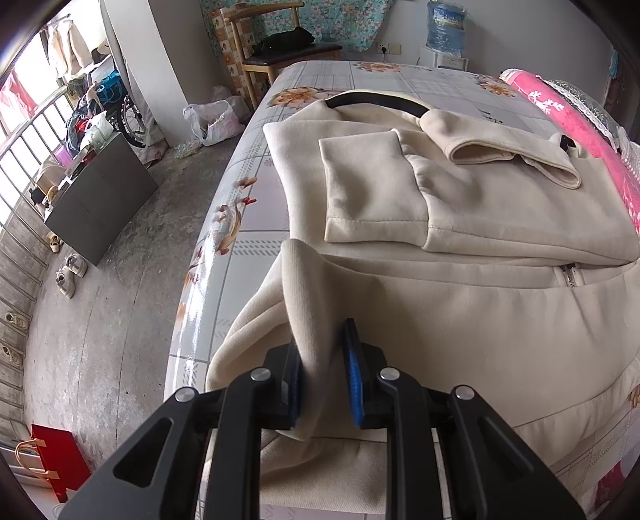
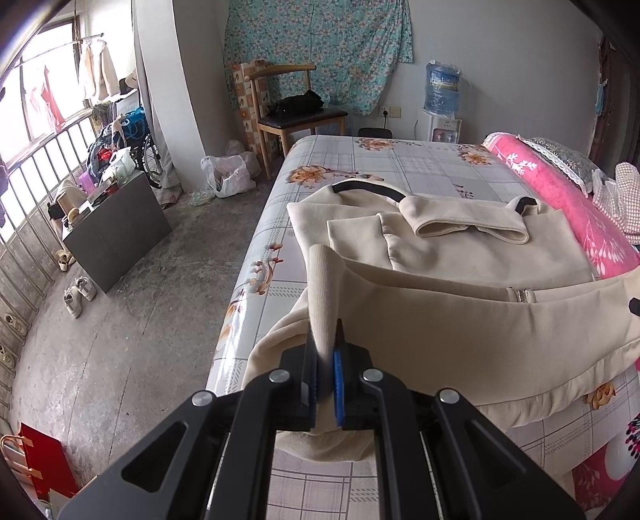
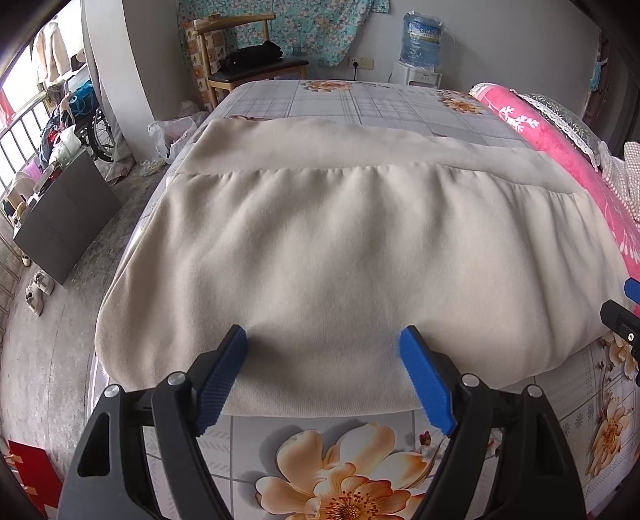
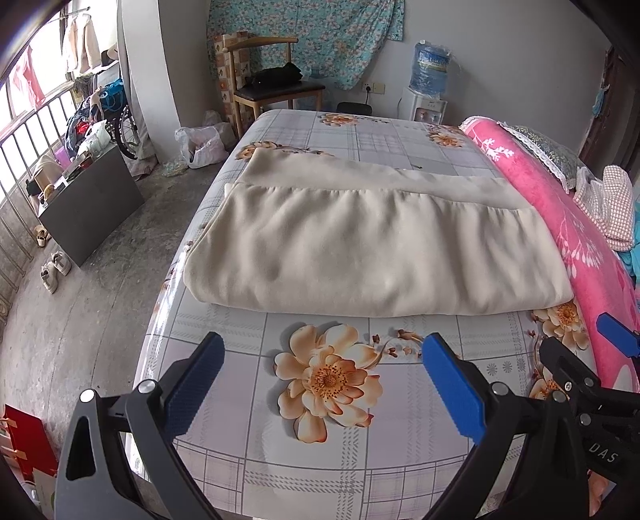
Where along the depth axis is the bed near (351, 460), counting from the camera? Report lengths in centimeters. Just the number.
15.2

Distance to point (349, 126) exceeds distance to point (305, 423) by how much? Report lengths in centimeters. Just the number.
32.8

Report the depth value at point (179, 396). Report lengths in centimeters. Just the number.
6.6

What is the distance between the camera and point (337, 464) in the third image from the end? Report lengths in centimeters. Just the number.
14.7

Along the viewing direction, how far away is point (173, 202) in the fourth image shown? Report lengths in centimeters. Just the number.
105.8

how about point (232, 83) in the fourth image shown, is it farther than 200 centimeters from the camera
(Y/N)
N

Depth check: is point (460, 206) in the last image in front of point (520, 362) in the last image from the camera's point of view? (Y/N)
N

